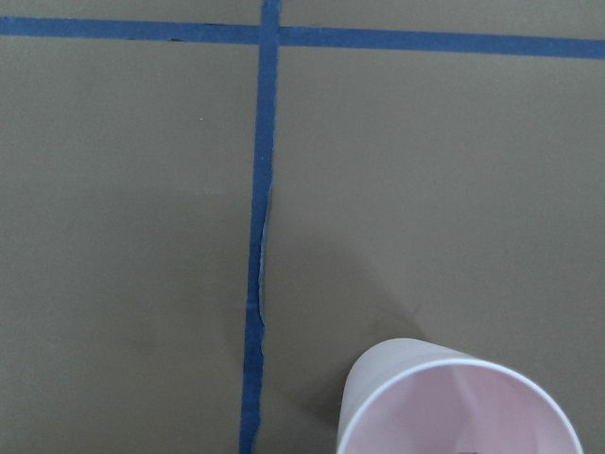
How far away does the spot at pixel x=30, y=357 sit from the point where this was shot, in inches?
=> Its depth is about 8.5 in.
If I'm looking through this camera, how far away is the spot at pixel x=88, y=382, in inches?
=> It's roughly 8.4 in from the lens.
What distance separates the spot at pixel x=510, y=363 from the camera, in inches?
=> That's 8.4 in.
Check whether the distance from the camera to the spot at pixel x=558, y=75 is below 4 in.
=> no
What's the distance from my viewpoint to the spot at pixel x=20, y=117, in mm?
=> 219 mm.
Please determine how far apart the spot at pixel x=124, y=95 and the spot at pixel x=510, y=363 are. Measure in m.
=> About 0.231 m, straight-line.
